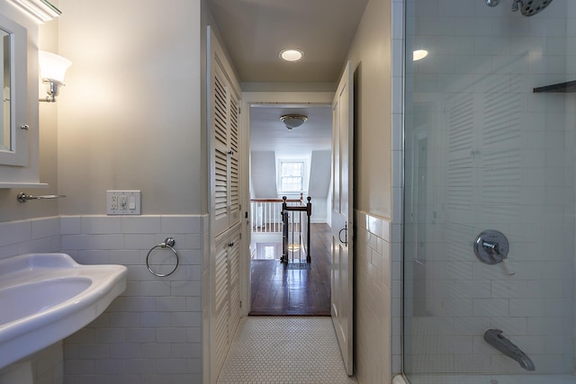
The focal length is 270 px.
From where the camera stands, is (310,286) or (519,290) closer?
(519,290)

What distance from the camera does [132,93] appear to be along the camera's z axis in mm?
1373

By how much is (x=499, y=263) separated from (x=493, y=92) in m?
0.69

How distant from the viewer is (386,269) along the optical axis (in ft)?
3.96

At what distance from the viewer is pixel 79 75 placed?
137 centimetres

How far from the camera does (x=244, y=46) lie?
1.90 metres

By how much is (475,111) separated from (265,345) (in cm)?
201

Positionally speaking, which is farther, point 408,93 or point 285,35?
point 285,35

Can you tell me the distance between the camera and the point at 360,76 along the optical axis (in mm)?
1656

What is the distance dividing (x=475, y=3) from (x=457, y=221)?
34.4 inches

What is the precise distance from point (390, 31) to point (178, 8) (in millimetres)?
1052

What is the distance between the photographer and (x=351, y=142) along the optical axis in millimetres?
1648

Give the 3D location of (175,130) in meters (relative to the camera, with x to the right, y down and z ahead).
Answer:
(-0.58, -0.32, 1.37)

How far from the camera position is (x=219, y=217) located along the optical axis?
67.1 inches

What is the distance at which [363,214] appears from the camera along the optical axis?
157cm

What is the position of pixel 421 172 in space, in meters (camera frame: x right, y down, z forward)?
(0.59, -0.09, 1.17)

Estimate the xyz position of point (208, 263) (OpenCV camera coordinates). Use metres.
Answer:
(-0.43, 0.39, 1.45)

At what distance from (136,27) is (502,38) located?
1.66 meters

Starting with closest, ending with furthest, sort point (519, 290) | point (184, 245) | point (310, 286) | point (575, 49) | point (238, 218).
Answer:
point (575, 49), point (519, 290), point (184, 245), point (238, 218), point (310, 286)

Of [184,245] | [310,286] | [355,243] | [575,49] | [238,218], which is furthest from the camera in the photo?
[310,286]

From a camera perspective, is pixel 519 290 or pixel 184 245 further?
pixel 184 245

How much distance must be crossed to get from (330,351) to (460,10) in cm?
216

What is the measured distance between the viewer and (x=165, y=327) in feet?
4.55
